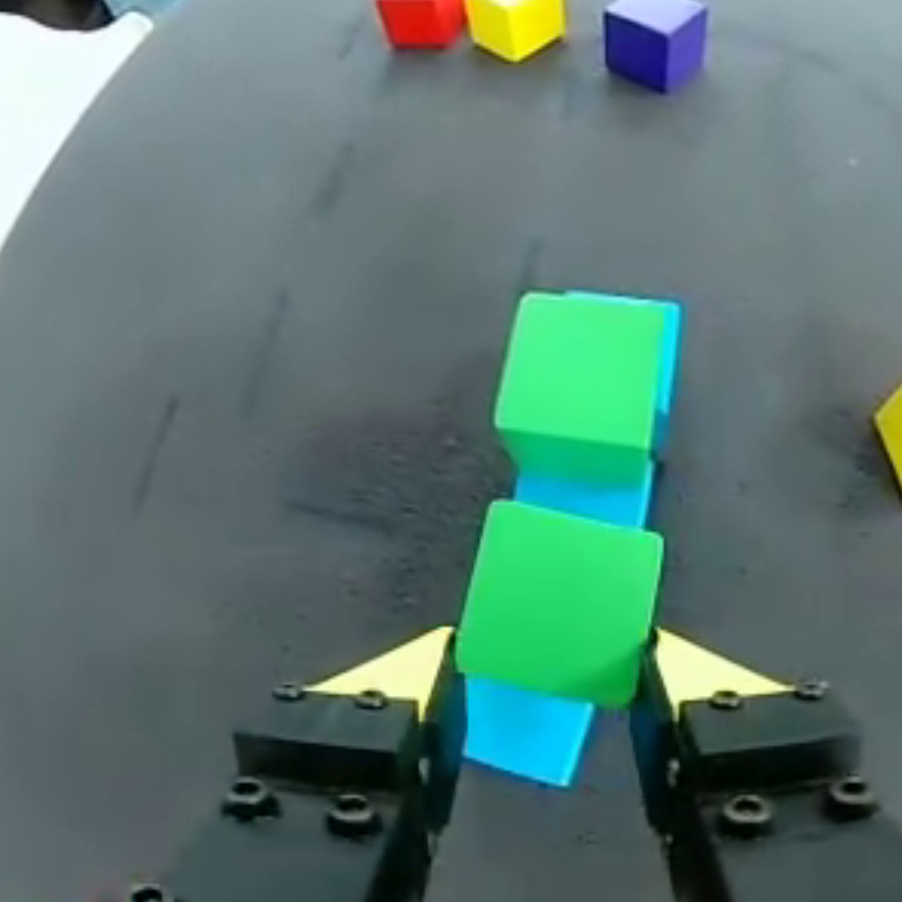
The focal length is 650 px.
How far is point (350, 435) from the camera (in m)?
0.190
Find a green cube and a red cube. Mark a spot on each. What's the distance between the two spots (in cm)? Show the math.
Green cube: pixel (561, 585), depth ≈ 10.4 cm
Red cube: pixel (417, 4), depth ≈ 24.3 cm
Offset across the image ≈ 21.2 cm
Depth offset = 24.3 - 10.4 = 13.9 cm
Total distance = √(offset across the image² + depth offset²) = √(21.2² + 13.9²) = 25.4 cm
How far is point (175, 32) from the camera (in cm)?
31.4
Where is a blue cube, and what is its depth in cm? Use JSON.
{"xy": [655, 29], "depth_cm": 21.0}
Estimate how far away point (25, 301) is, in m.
0.233
